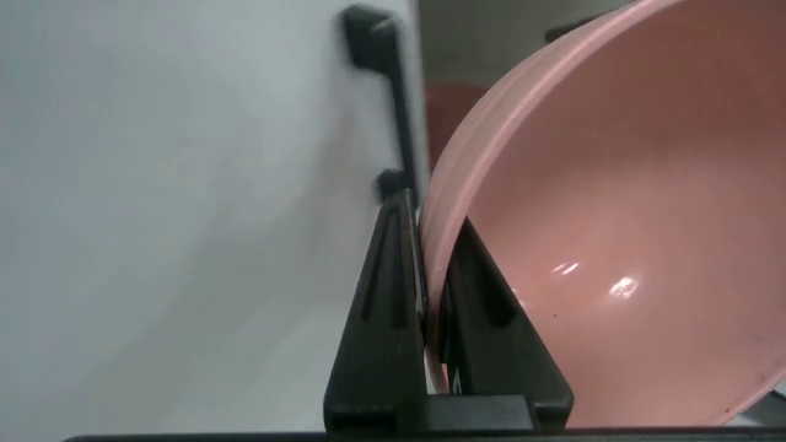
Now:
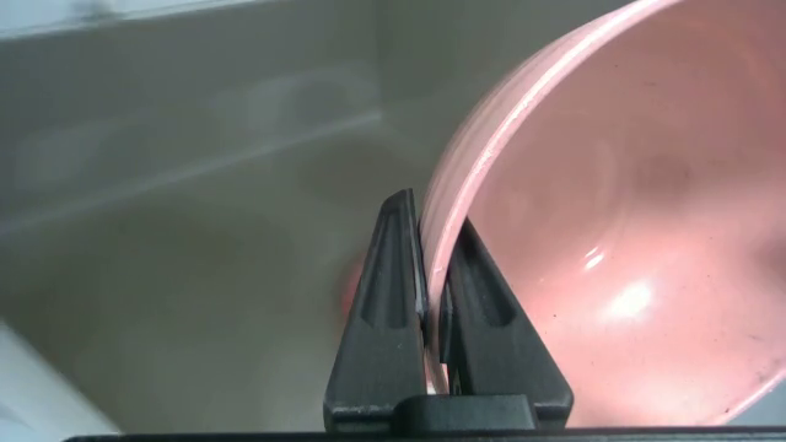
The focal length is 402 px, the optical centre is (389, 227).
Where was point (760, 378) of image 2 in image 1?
moved
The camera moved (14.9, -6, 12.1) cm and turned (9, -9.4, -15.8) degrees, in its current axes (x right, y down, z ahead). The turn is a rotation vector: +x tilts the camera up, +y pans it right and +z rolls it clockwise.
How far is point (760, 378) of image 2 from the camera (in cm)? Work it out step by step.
Same point in image 1: it moved, so can't triangulate
Depth ~ 13.6 cm
